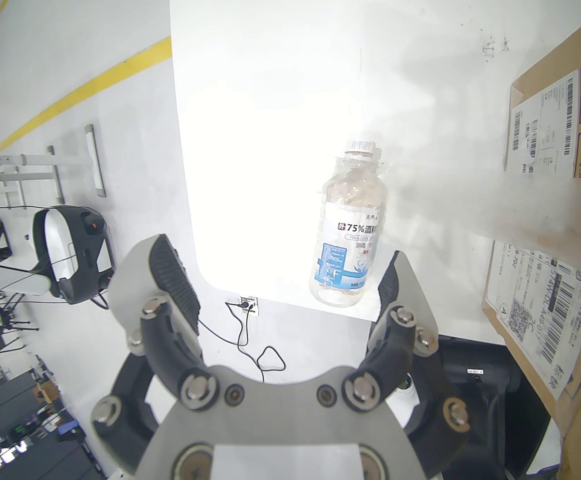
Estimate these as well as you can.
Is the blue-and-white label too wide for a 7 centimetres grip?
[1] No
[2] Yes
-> [1] No
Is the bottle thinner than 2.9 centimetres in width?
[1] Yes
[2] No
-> [2] No
